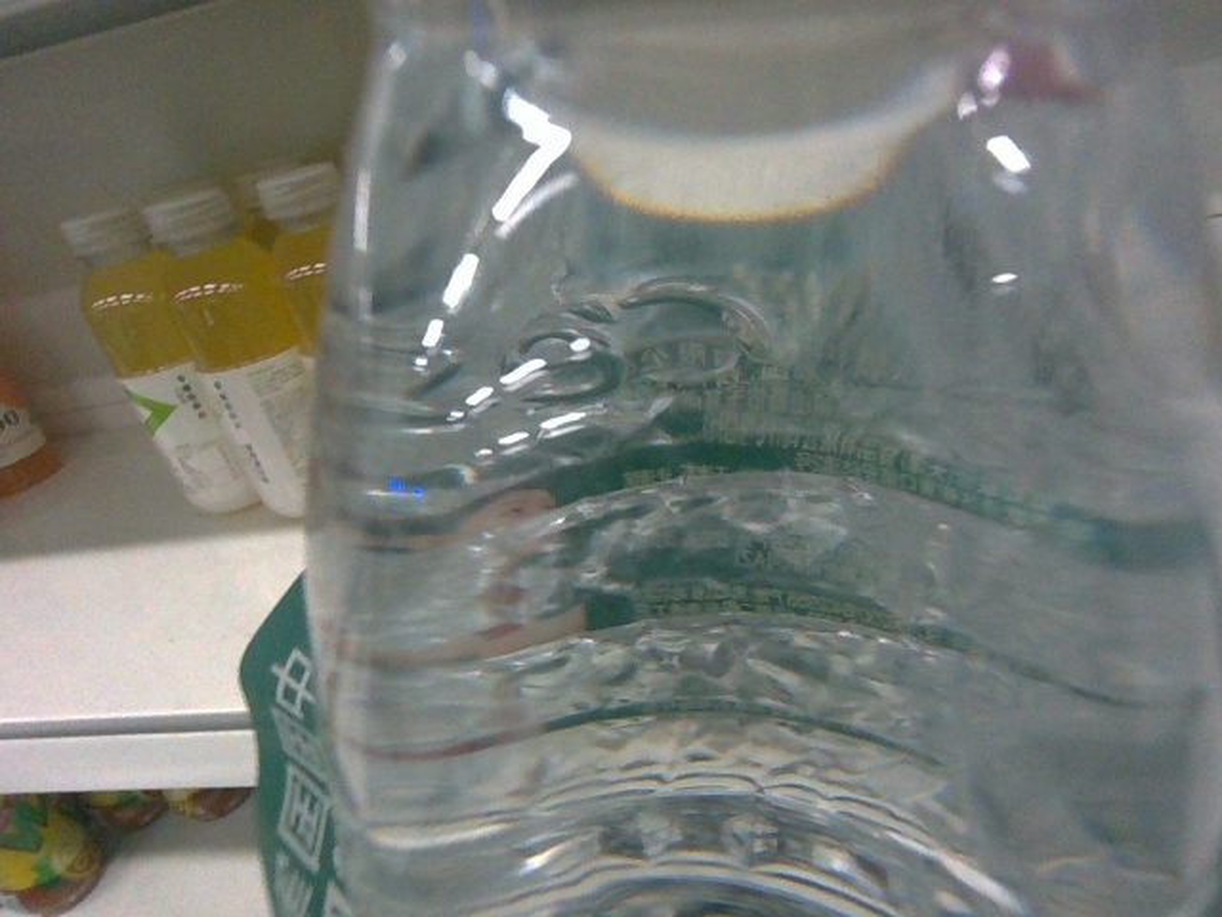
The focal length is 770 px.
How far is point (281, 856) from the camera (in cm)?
9.8
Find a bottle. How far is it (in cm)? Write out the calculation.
Position in the image: (125, 300)
Edges: (99, 213), (209, 511)
Size in the image = sqrt((209 - 99)^2 + (511 - 213)^2) = 318 px
Real size: about 17.7 cm
Distance = focal length * real size / size in the image = 770 * 17.7 / 318 = 42.9 cm
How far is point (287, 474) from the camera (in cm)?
43.0
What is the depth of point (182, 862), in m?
0.628
